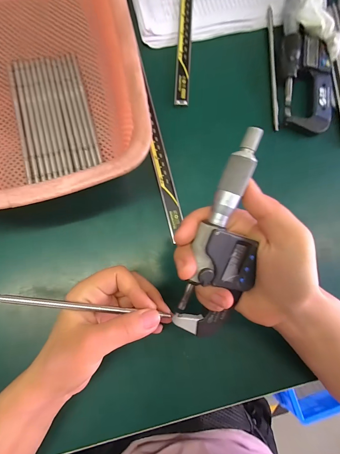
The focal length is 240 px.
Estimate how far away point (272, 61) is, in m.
0.28
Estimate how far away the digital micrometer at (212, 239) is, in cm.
17.8
